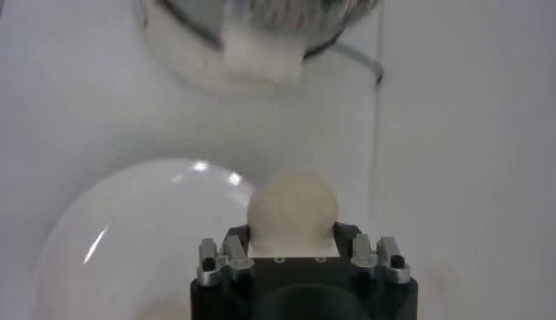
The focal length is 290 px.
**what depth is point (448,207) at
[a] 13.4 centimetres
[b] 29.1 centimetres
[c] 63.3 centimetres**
c

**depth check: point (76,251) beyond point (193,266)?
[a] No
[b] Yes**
a

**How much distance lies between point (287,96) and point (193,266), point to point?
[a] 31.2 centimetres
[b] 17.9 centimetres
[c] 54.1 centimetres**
a

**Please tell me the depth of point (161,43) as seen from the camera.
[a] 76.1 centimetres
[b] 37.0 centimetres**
b

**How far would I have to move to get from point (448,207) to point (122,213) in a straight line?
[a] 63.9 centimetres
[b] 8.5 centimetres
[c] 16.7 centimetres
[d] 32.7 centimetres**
a

